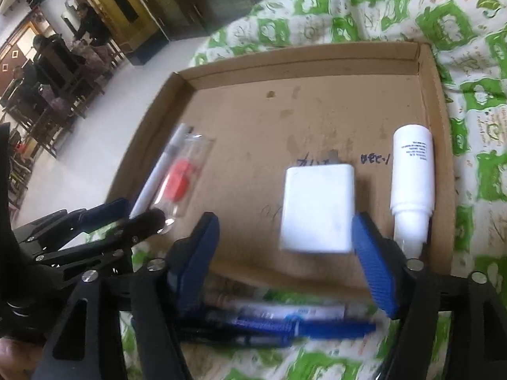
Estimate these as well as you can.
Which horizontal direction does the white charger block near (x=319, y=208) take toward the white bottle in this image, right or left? right
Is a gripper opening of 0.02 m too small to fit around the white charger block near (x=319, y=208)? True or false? true
